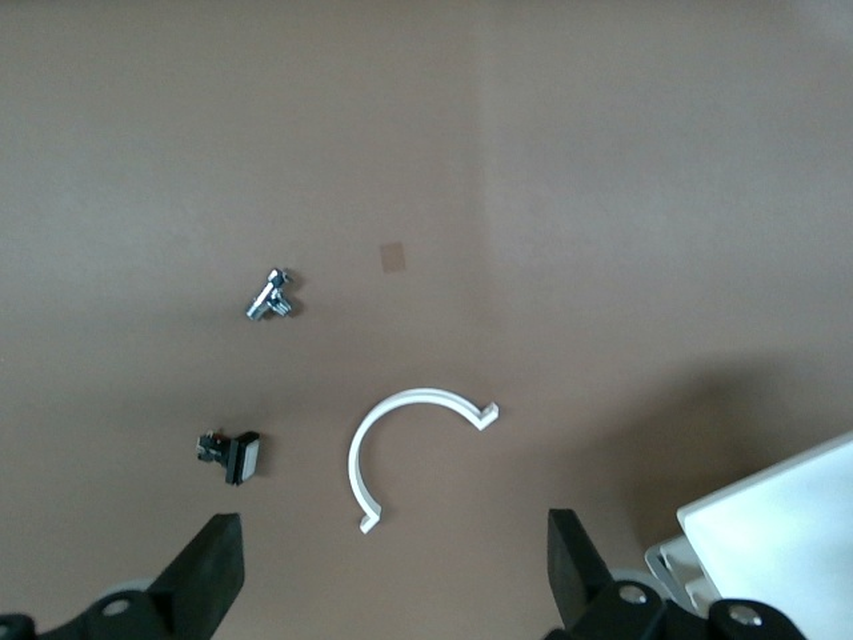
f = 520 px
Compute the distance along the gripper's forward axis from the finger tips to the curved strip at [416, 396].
The curved strip at [416, 396]: 37.9 cm.
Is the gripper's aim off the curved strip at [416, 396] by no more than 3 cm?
no
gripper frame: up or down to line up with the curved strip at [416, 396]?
It's down.
